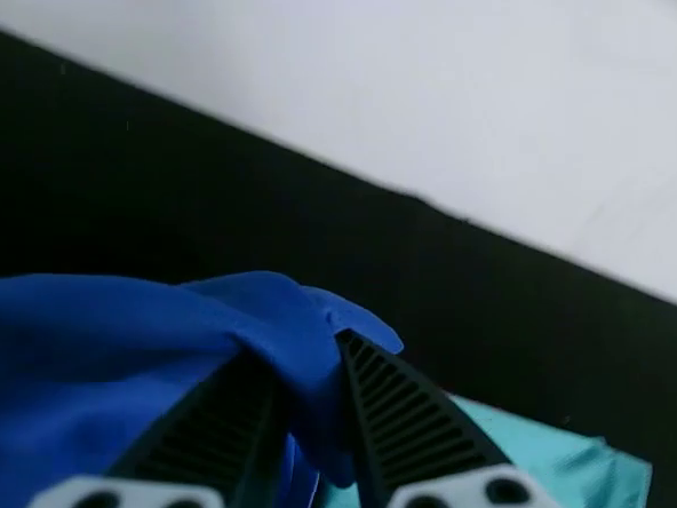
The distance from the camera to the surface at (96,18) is 43.0 cm.
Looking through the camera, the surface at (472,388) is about 35.6 cm away.
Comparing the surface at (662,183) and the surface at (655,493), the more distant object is the surface at (662,183).
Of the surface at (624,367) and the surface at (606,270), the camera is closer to the surface at (624,367).
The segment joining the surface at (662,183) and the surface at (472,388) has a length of 31.1 cm.
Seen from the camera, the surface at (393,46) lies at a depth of 43.6 cm.
